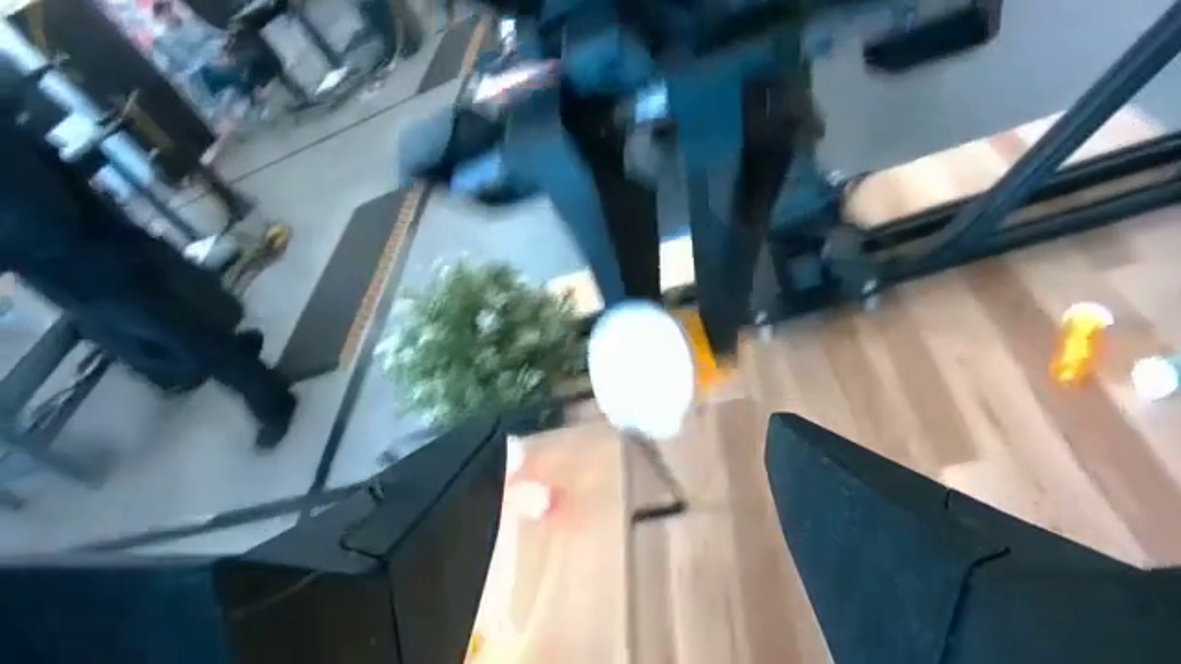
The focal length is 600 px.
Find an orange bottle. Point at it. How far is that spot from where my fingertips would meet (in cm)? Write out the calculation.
Where the fingertips would meet: pixel (649, 441), depth ≈ 11.0 cm
Orange bottle: pixel (1089, 316), depth ≈ 46.5 cm
Ahead = object depth − fingertip depth = 46.5 − 11.0 = 35.5 cm
Right of the fingertips ≈ 38.0 cm
Down from the fingertips ≈ -3.5 cm
Total distance = √(ahead² + right² + down²) = √(35.5² + 38.0² + (-3.5)²) = 52.1 cm
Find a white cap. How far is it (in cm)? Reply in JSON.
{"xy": [1154, 371], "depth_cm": 42.9}
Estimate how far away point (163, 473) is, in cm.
252.8
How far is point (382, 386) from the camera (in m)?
2.303
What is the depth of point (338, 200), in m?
3.759
